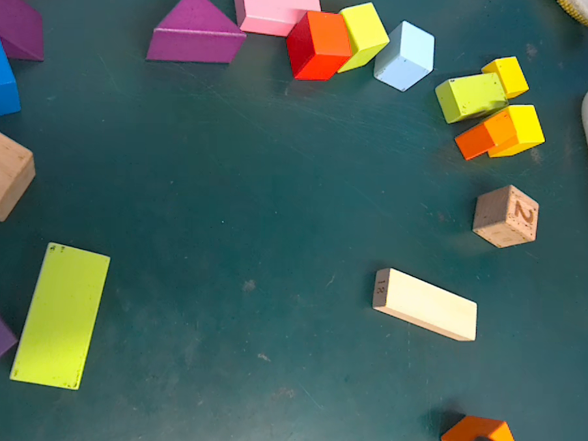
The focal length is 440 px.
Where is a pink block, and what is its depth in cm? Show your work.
Pixel: (270, 5)
Opposite edges: (234, 2), (305, 15)
Size in the image = √((305 − 234)² + (15 − 2)²) = 72 px
Physical size ≈ 5.0 cm
Depth = focal length × physical size / size in the image = 440 × 5.0 / 72 = 30.6 cm
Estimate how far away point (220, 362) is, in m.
0.240
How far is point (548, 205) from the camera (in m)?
0.375
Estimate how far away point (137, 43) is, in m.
0.266
